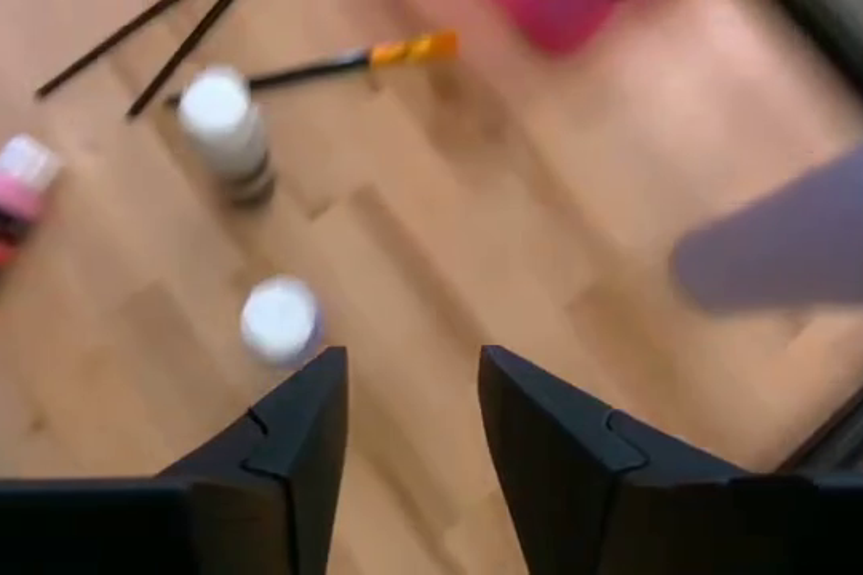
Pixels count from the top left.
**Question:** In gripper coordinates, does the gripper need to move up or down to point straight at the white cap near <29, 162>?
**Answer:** up

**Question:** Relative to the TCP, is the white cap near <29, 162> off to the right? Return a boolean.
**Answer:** false

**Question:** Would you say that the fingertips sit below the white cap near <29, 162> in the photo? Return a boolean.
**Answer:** true

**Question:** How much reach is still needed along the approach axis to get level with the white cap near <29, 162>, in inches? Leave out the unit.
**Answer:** 6.9

